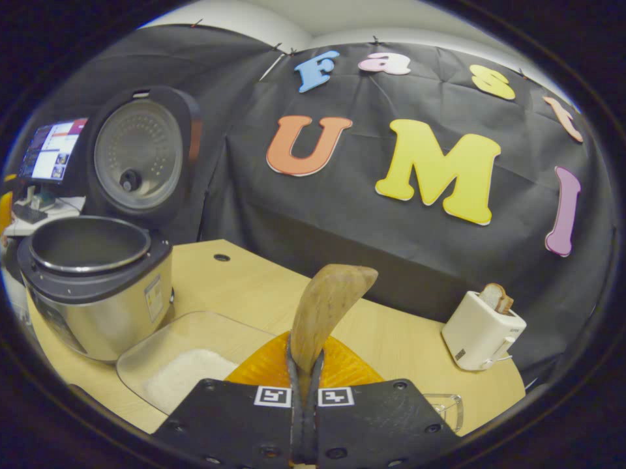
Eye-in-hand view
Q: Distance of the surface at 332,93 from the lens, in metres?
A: Looks like 0.713 m.
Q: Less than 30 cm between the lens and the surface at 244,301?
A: no
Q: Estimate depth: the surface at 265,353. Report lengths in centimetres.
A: Close to 10.0 cm.
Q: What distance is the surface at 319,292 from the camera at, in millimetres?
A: It's about 98 mm away.
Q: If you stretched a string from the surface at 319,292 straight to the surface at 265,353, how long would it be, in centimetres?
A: Roughly 5.2 cm.
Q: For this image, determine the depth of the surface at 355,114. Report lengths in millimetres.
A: Around 662 mm.
